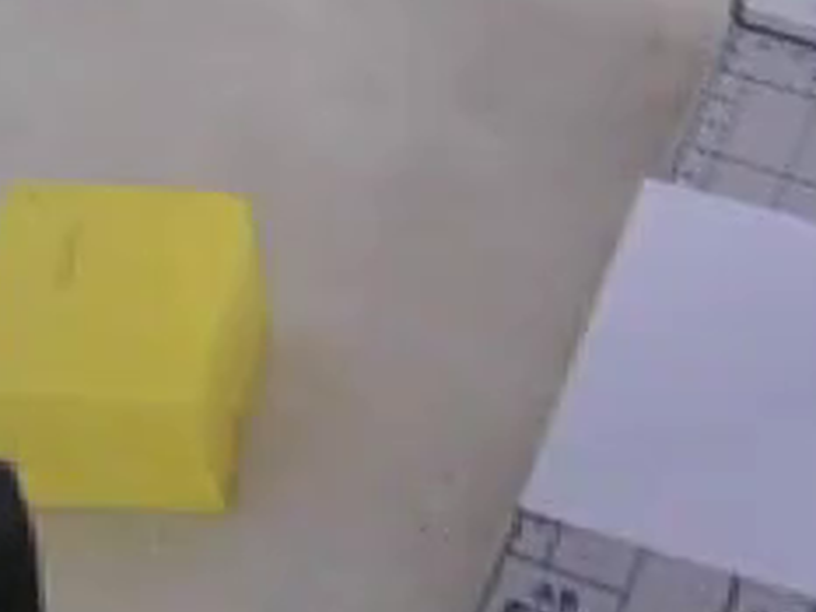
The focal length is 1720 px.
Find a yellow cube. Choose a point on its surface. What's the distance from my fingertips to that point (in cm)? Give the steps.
Where the fingertips would meet: at (573, 576), depth ≈ 12.0 cm
Yellow cube: at (110, 340), depth ≈ 41.0 cm
Forward = object depth - fingertip depth = 41.0 - 12.0 = 29.0 cm
Right of the fingertips ≈ -11.1 cm
Down from the fingertips ≈ 2.1 cm
Straight-line distance = sqrt(forward^2 + right^2 + down^2) = sqrt(29.0^2 + (-11.1)^2 + 2.1^2) = 31.1 cm
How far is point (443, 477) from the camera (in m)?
0.455
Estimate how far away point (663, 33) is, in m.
0.558
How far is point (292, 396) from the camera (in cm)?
47.0
